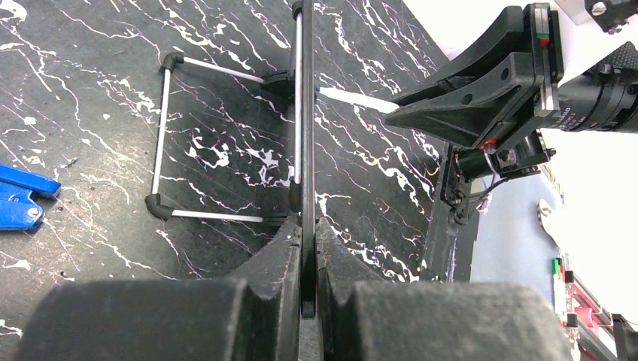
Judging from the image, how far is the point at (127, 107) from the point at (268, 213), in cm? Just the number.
16.0

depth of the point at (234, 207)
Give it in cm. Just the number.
31.4

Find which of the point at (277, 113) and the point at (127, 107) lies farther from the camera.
point at (277, 113)

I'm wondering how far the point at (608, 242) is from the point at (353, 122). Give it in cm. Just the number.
85.7

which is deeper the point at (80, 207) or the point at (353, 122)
point at (353, 122)

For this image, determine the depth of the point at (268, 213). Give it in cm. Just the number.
33.4

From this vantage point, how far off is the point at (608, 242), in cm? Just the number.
84.7

